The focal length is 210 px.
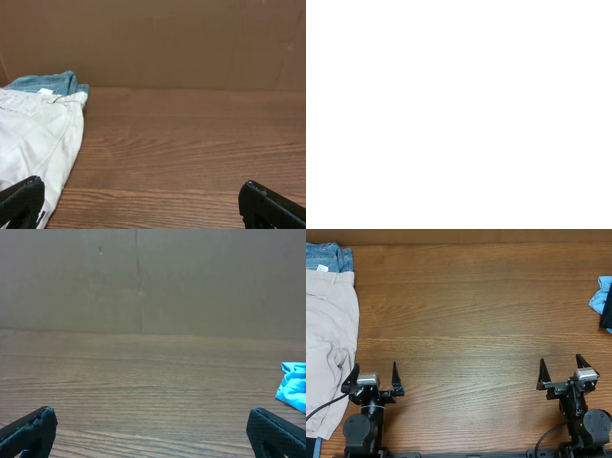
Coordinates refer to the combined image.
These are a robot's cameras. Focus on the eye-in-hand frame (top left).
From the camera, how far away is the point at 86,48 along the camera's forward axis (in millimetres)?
579

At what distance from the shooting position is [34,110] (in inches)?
16.05

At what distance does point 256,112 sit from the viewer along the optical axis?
0.515 metres

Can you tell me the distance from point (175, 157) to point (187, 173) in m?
0.041

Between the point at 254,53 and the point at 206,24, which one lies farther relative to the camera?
the point at 254,53

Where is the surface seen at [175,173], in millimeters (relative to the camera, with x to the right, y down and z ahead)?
(36, 94, 333)

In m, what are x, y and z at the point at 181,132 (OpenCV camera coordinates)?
(0.059, 0.038, 0.435)

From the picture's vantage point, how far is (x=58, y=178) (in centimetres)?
29.8

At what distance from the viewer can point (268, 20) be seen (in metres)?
0.537

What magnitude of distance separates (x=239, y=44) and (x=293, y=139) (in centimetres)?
28.2

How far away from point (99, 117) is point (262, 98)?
1.469ft

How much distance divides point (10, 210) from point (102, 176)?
0.856 feet

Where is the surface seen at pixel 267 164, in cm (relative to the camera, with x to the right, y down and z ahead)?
(19.4, 8.5, 35.8)

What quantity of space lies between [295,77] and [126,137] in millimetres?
528

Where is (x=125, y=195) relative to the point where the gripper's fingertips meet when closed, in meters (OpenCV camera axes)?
(-0.034, 0.082, 0.197)

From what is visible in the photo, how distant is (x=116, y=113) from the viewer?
0.499 m

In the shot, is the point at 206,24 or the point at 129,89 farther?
the point at 129,89

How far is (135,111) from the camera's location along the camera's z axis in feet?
1.664

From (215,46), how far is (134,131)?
0.335 metres

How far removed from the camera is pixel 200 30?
0.550m

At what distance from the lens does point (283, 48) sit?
57.2cm

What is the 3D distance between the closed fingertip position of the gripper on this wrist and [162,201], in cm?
21.1

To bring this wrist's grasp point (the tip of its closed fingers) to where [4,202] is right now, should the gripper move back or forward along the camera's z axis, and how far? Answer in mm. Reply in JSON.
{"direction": "back", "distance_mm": 28}

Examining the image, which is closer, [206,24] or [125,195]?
[125,195]

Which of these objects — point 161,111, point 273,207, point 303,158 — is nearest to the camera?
point 273,207

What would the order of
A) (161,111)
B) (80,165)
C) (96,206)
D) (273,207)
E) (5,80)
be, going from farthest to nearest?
(5,80) → (161,111) → (80,165) → (96,206) → (273,207)

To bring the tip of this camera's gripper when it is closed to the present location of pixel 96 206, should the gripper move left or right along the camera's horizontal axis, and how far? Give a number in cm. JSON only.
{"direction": "left", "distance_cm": 7.1}
